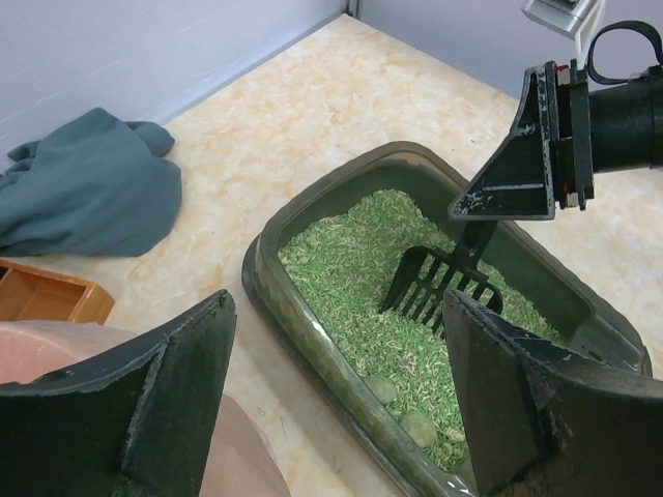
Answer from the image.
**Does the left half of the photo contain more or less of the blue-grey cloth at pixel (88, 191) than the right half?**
More.

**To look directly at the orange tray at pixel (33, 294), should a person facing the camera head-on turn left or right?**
Right.

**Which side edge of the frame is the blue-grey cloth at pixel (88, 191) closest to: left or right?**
Left.

